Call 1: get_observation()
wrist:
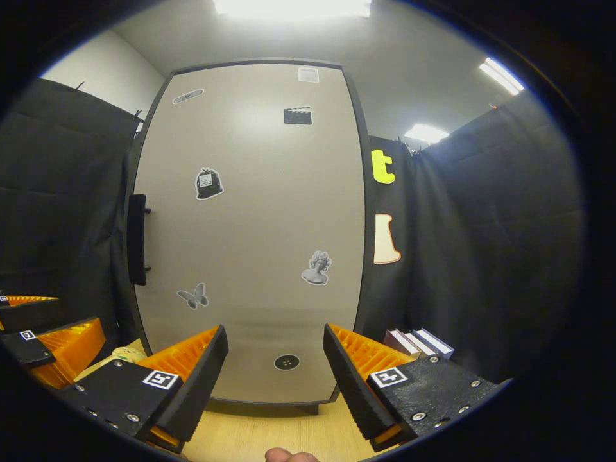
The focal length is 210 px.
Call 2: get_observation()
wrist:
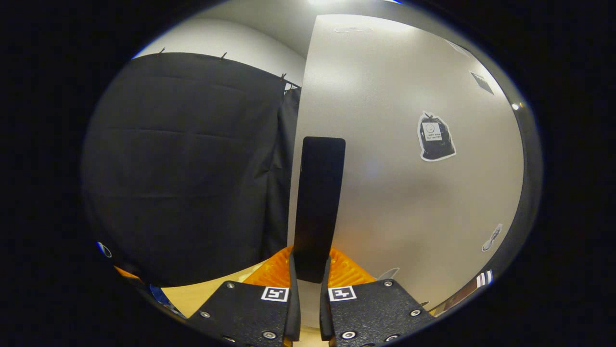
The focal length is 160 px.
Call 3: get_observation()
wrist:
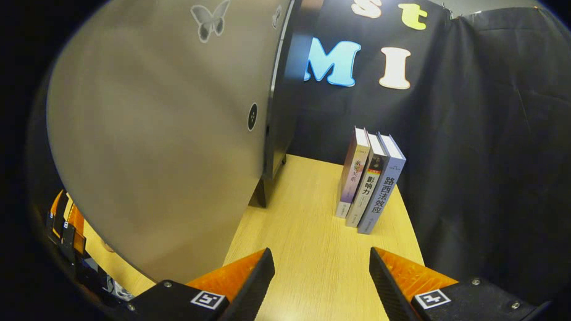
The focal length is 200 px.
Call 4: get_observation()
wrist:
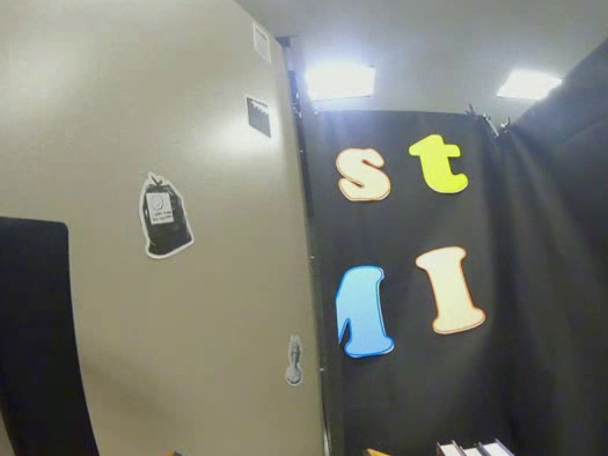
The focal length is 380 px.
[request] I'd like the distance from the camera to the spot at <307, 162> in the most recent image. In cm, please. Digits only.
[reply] 43.7
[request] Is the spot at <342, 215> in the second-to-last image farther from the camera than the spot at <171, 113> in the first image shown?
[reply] Yes
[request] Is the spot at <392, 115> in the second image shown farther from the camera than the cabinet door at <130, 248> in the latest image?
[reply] No
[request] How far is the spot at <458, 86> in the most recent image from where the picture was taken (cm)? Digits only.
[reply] 173.0
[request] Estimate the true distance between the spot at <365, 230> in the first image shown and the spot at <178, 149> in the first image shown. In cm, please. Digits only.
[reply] 32.4
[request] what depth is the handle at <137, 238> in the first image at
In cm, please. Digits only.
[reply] 22.2
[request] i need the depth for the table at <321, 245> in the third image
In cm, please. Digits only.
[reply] 39.8
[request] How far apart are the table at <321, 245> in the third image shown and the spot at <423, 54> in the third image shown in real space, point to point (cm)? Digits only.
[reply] 116.5
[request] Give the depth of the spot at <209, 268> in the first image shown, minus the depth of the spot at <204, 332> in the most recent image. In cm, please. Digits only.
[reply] 4.7
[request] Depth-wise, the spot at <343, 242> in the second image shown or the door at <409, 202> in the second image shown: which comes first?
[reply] door at <409, 202> in the second image shown
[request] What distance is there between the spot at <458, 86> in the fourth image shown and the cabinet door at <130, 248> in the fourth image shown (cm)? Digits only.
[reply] 201.2
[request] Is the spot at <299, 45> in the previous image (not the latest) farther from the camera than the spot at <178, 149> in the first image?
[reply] Yes
